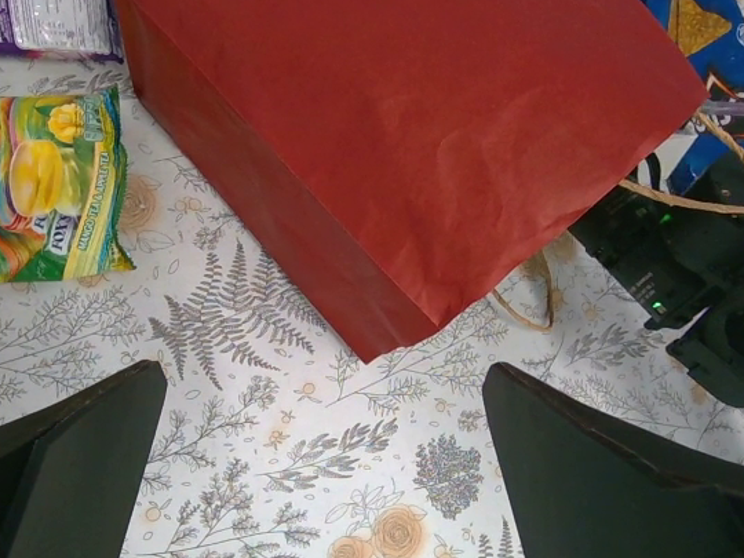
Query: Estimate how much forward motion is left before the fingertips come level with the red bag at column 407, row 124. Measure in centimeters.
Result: 17 centimeters
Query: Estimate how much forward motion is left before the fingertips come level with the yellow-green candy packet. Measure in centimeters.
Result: 19 centimeters
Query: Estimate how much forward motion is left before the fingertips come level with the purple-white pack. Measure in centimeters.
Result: 30 centimeters
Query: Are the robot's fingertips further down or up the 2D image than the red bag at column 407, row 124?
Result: down
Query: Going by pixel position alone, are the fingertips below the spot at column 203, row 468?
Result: no
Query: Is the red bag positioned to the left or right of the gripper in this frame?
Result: right
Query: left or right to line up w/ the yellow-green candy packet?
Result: left
